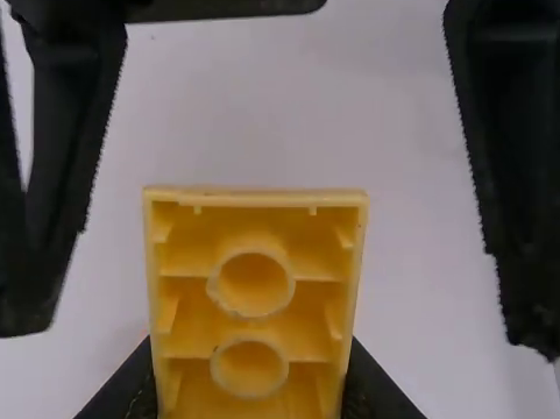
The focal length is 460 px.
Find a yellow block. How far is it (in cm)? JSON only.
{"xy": [255, 269], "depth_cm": 7.4}
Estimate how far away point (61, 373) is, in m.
0.27
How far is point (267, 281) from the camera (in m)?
0.07
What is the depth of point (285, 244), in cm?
7.2
